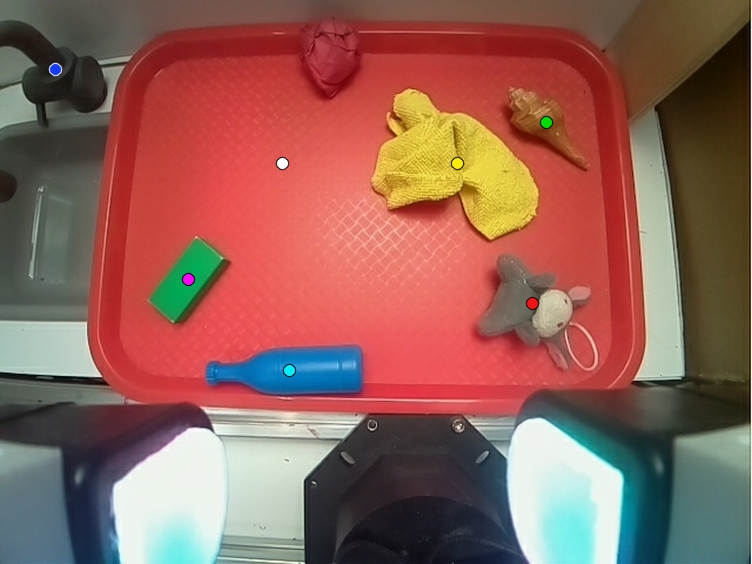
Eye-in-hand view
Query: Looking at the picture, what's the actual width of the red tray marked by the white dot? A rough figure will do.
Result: 42 cm
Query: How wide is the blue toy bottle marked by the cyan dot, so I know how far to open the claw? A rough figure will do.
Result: 3 cm
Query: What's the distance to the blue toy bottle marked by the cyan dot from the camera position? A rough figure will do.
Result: 27 cm
